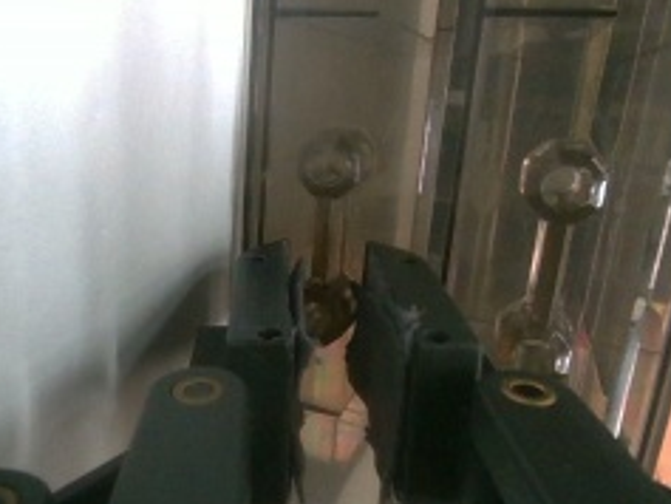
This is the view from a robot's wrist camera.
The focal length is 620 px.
Q: Find the depth of the spot at (x=159, y=159). Give it in centimeters.
A: 7.2 centimetres
Q: Which of these is closer to the viewer: the spot at (x=573, y=380) or the spot at (x=137, y=131)?
A: The spot at (x=137, y=131)
Q: camera to the spot at (x=632, y=222) distance pls
Give it in centimeters.
A: 8.1 centimetres
Q: Tell me which of the spot at (x=522, y=332) and the spot at (x=94, y=239) is more distant from the lens.
A: The spot at (x=522, y=332)
Q: From this vantage point, how far off is the spot at (x=89, y=117)? Give it in centimeters.
A: 5.9 centimetres
